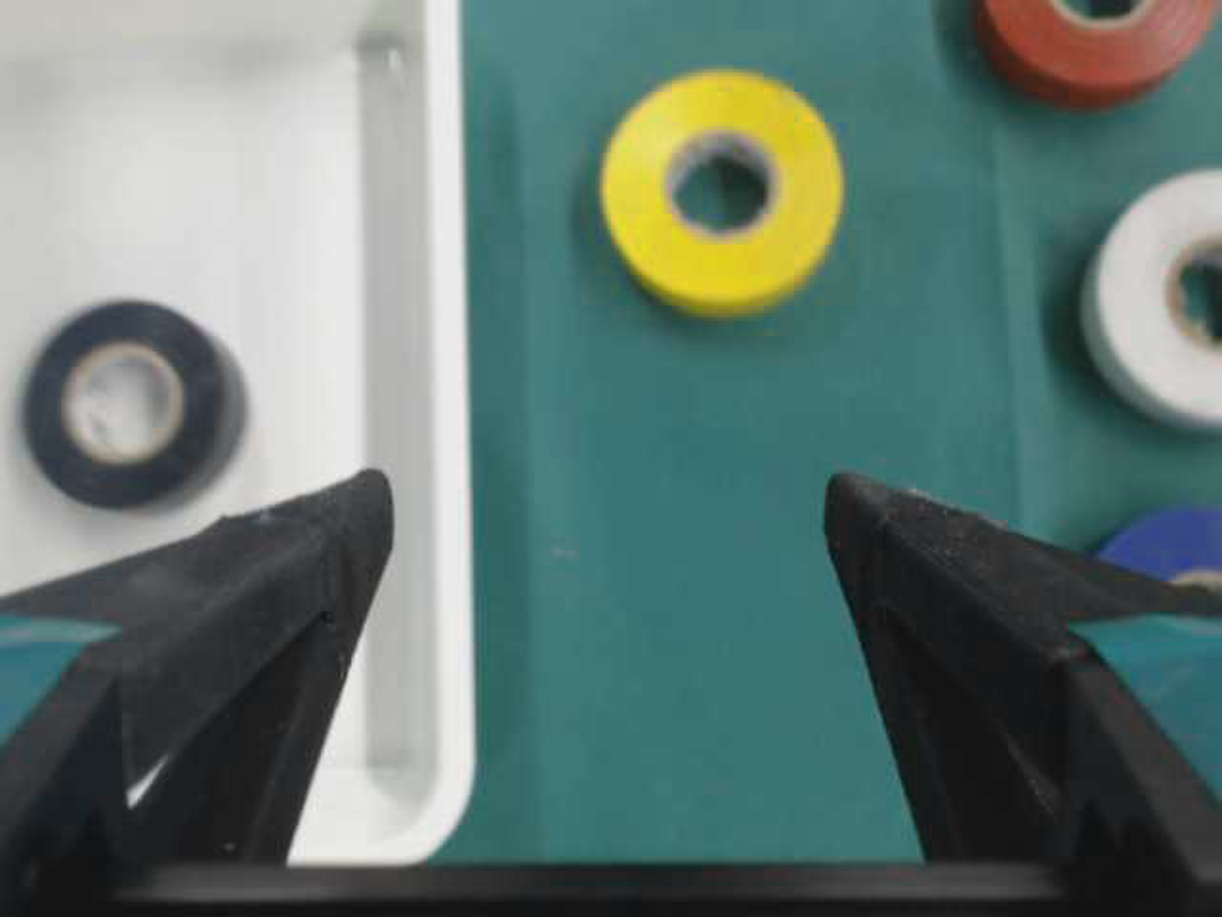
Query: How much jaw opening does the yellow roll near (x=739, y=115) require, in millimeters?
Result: About 75mm, judging by the image.
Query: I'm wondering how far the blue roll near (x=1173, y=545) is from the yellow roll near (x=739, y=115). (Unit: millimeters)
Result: Around 184mm, point to point.
